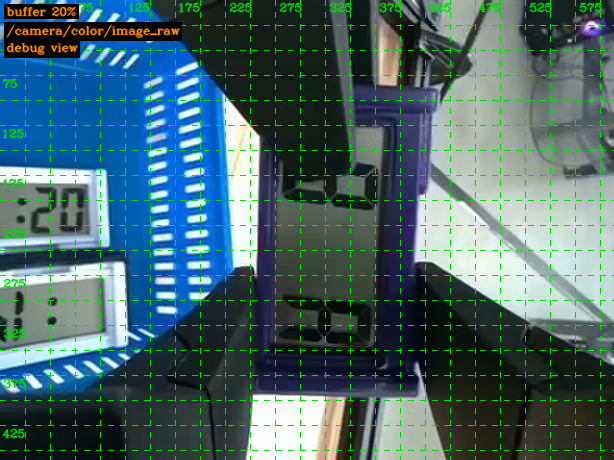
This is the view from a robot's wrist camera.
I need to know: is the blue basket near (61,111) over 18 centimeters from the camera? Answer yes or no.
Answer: yes
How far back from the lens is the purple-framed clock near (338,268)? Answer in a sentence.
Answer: It's 9.8 centimeters away.
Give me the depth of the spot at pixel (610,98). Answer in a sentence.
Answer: Its depth is about 289.0 centimeters.
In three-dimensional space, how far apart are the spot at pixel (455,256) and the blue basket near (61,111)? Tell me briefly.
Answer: Just about 209.5 centimeters.
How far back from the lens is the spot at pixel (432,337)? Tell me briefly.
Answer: Around 9.0 centimeters.
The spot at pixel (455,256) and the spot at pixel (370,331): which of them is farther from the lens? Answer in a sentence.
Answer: The spot at pixel (455,256) lies farther out.
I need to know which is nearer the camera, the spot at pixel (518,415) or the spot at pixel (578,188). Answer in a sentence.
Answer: The spot at pixel (518,415) is closer to the camera.
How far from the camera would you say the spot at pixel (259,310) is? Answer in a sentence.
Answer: It's roughly 9.9 centimeters from the lens.
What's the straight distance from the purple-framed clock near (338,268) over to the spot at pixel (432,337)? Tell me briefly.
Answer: Close to 2.2 centimeters.
